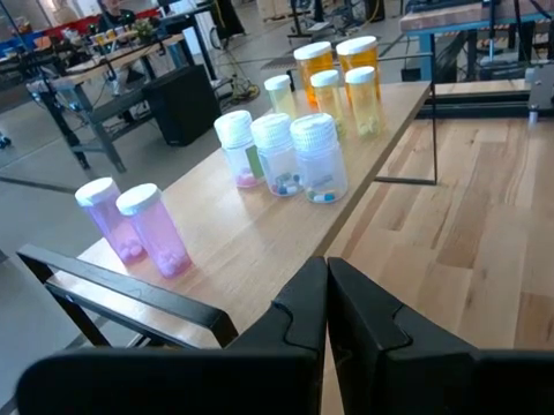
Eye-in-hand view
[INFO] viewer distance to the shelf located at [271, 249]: 25.5cm
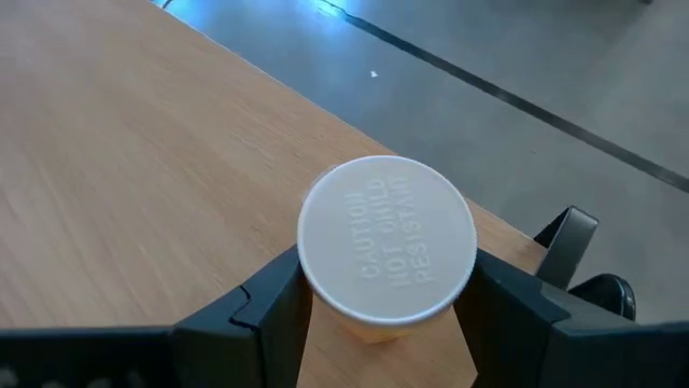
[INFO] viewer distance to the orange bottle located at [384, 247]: 8.1cm
